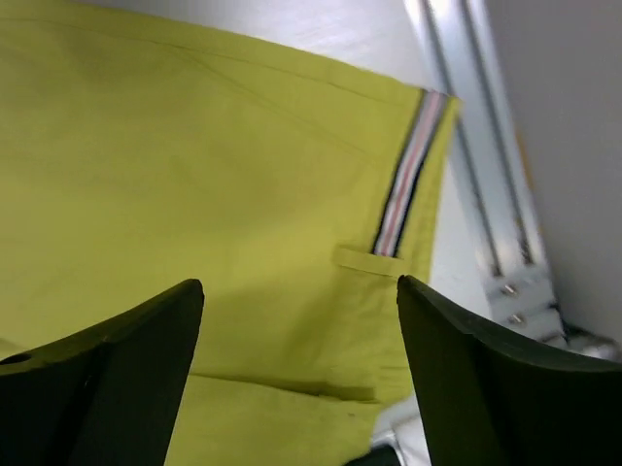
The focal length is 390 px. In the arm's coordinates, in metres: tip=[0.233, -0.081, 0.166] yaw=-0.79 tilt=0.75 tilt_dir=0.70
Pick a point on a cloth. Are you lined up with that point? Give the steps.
Cloth: at (173, 150)
Going straight down, the gripper lands at: (292, 239)
Error right in the picture ≈ -0.082 m
Error up in the picture ≈ 0.064 m
Picture right, in the arm's axes = (cos(yaw), sin(yaw)) = (cos(-0.79), sin(-0.79)) = (0.704, -0.710)
Picture up, in the arm's axes = (-sin(yaw), cos(yaw)) = (0.710, 0.704)
Move = error right × picture right + error up × picture up = -0.082 × (0.704, -0.710) + 0.064 × (0.710, 0.704) = (-0.012, 0.103) m
Target = tip + move = (0.233, -0.081) + (-0.012, 0.103) = (0.221, 0.022) m
Distance to move = √((-0.012)² + 0.103²) = 0.104 m
Lined up (within 0.02 m)? 0.104 ≥ 0.02, so no
